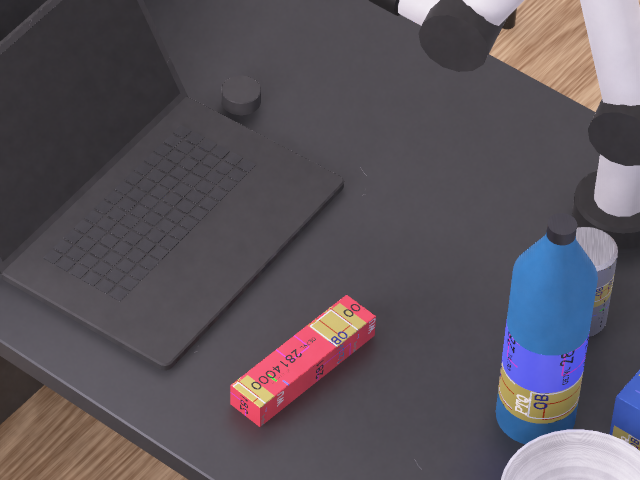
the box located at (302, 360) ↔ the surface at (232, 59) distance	1.7 ft
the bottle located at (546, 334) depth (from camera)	9.0 ft
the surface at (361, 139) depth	10.4 ft
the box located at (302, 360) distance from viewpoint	9.5 ft
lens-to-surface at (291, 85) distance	10.6 ft
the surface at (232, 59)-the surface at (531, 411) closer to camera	The surface at (531, 411)
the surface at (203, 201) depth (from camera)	10.1 ft
